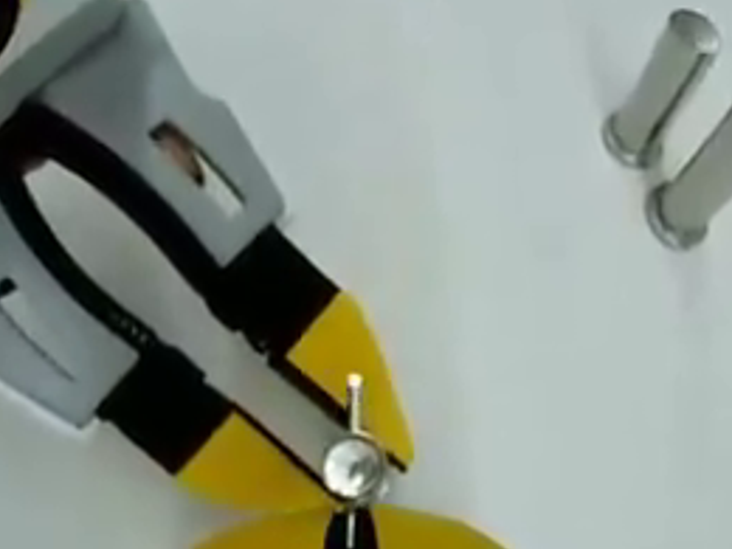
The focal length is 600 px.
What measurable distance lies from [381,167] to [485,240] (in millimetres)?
45

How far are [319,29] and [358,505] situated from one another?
7.53 inches

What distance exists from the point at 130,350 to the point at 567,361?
132 millimetres

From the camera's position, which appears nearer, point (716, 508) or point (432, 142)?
point (716, 508)

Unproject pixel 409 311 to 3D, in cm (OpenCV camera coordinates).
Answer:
(1.4, 1.2, 19.0)

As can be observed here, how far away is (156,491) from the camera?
0.17 metres

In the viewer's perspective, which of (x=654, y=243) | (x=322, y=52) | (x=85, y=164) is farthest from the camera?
(x=322, y=52)

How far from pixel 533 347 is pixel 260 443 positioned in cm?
9.9

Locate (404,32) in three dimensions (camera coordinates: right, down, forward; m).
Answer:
(0.017, -0.100, 0.233)

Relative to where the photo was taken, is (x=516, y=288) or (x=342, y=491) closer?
(x=342, y=491)

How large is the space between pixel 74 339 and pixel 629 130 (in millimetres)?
192

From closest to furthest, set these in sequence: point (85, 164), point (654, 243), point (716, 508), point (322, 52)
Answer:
point (85, 164) → point (716, 508) → point (654, 243) → point (322, 52)

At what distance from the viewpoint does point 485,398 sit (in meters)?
0.18

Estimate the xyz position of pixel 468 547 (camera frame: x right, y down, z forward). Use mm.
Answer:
(17, 45, 89)

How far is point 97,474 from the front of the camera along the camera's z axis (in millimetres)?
170

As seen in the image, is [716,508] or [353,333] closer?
[353,333]

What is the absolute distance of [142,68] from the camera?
11.7 cm

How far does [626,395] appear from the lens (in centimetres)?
17.9

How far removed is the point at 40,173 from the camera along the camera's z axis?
212 millimetres

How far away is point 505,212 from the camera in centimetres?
20.3

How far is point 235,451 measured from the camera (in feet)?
0.40

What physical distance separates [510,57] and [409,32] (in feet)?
0.14

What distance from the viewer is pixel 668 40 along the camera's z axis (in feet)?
0.53
